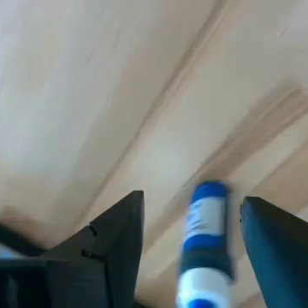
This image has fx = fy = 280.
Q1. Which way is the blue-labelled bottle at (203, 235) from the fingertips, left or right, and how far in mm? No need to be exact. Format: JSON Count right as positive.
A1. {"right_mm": 11}

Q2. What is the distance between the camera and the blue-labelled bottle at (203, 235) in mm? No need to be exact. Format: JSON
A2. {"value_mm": 177}

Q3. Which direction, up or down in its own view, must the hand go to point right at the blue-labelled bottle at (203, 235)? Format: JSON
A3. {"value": "down"}

